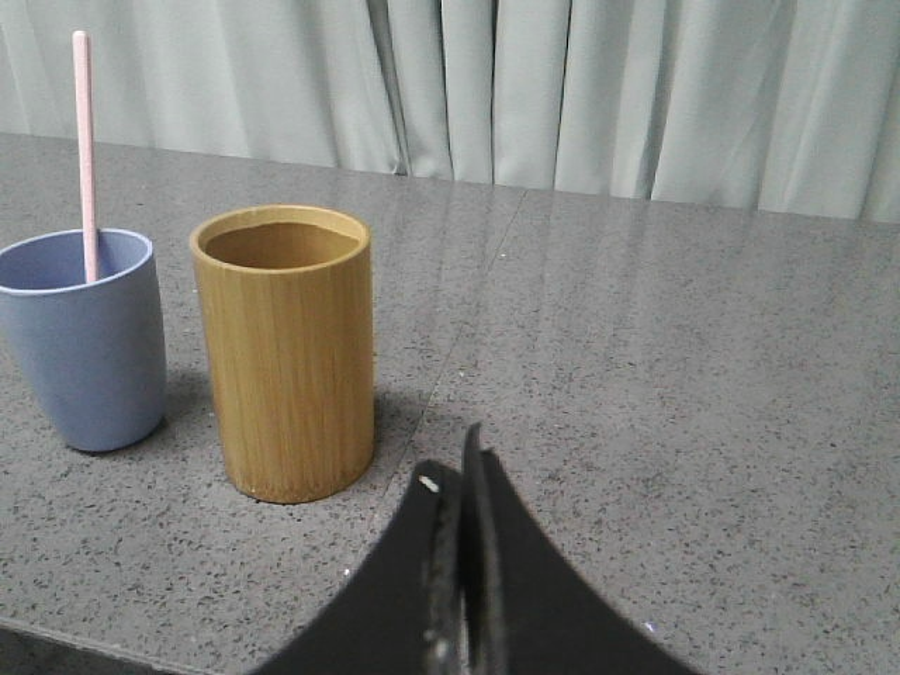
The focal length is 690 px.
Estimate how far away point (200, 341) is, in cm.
48.9
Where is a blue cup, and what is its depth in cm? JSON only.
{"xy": [86, 343], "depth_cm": 33.9}
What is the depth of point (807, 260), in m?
0.641
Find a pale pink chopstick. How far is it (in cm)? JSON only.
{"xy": [79, 38], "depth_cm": 36.7}
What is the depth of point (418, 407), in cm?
42.7
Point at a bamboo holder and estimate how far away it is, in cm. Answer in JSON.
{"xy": [301, 338], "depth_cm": 30.7}
